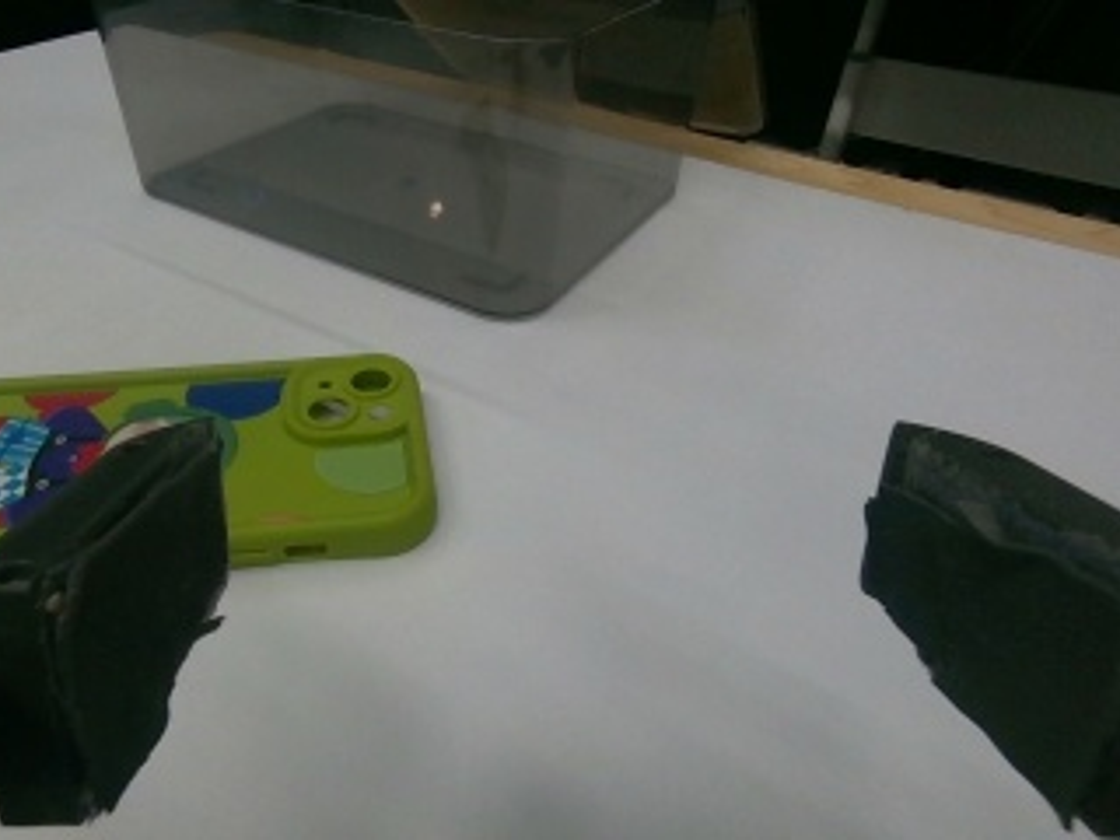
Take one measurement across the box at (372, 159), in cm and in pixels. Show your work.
Physical span ~ 24.8 cm
Edges: (138, 159), (677, 159)
Apparent span = 677 - 138 = 539 px
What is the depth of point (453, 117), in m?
0.248
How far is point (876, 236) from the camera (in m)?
0.345
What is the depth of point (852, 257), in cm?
32.9
